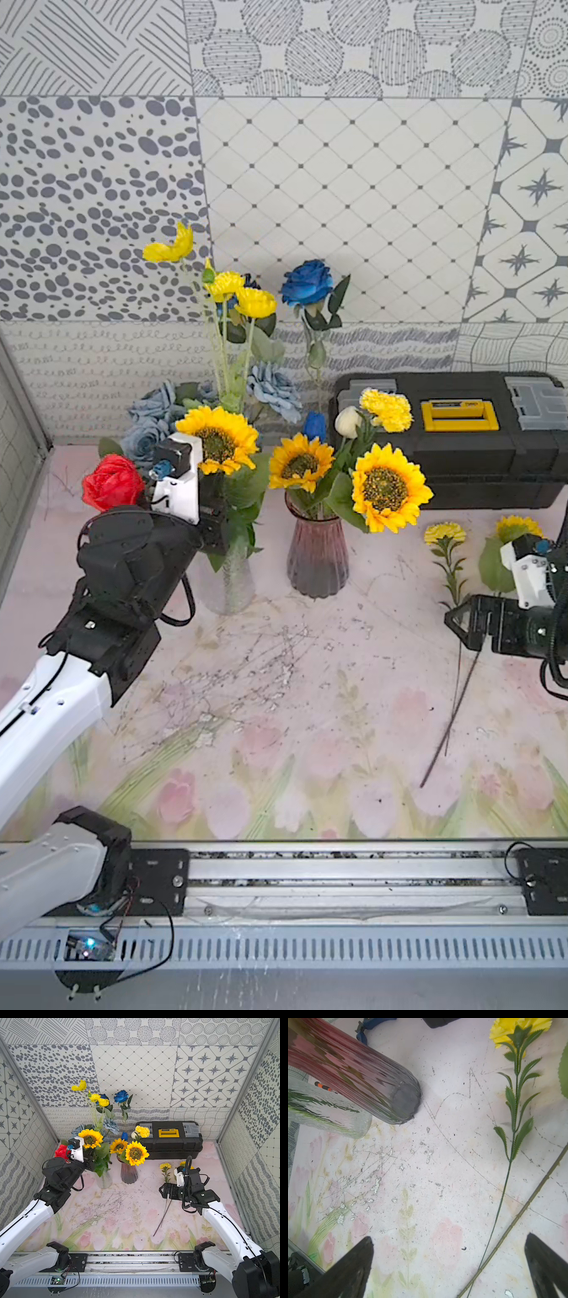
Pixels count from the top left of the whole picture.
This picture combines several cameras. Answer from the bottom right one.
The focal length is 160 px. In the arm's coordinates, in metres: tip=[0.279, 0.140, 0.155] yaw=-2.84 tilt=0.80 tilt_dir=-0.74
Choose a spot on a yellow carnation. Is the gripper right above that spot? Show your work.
Yellow carnation: pixel (520, 1027)
Where the gripper would land: (495, 1214)
Gap right in the image ≈ 0.052 m
Gap up in the image ≈ 0.213 m
Image right, in the arm's axes = (cos(yaw), sin(yaw)) = (cos(-2.84), sin(-2.84)) = (-0.955, -0.297)
Image up, in the arm's axes = (-sin(yaw), cos(yaw)) = (0.297, -0.955)
Move = gap right · image right + gap up · image up = 0.052 · (-0.955, -0.297) + 0.213 · (0.297, -0.955) = (0.014, -0.219) m
New position = tip + move = (0.279, 0.140) + (0.014, -0.219) = (0.293, -0.079) m
Length of the move = √(0.014² + (-0.219)²) = 0.219 m
Lined up (within 0.02 m)? 0.219 ≥ 0.02, so no
